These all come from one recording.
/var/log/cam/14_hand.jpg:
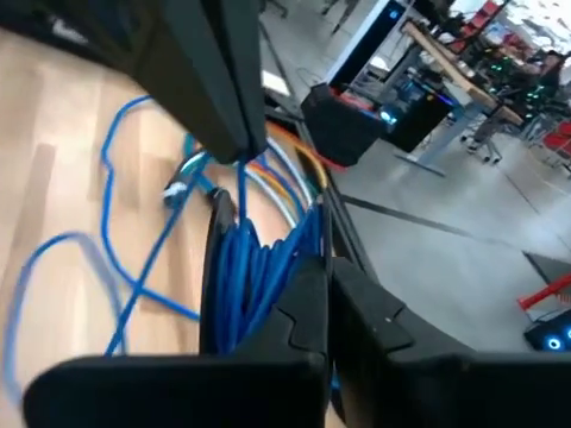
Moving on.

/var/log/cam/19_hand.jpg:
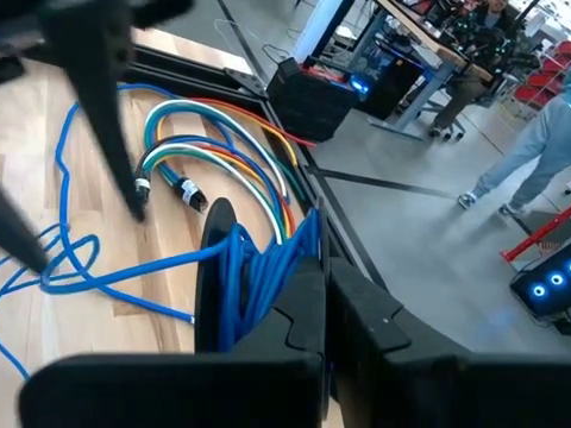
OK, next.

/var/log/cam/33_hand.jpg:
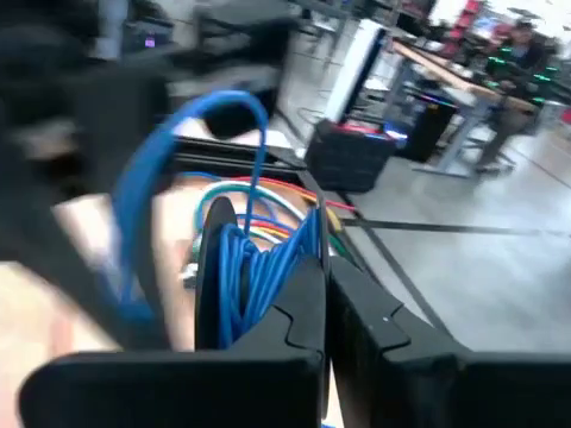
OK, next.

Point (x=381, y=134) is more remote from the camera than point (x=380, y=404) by 2.2 meters.
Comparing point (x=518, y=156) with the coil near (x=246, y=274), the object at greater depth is point (x=518, y=156).
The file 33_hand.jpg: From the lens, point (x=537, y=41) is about 2.8 meters away.
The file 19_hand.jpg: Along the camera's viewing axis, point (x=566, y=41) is 4.5 meters out.
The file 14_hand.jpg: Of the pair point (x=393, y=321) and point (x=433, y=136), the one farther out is point (x=433, y=136).
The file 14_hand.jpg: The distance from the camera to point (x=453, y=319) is 2.0 meters.
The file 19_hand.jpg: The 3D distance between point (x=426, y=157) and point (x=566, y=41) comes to 3.0 meters.
